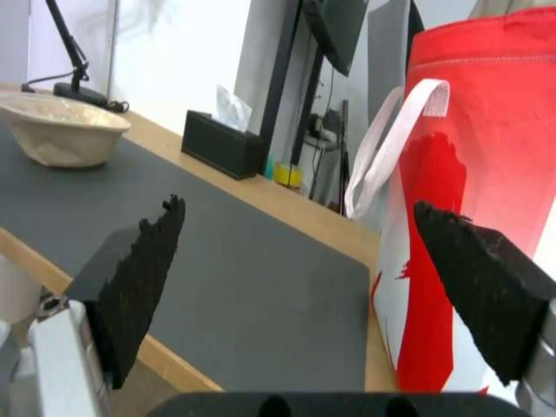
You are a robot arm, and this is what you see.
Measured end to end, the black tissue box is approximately 0.25 m.
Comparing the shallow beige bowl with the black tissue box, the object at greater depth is the black tissue box.
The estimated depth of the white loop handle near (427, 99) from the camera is 0.24 m.
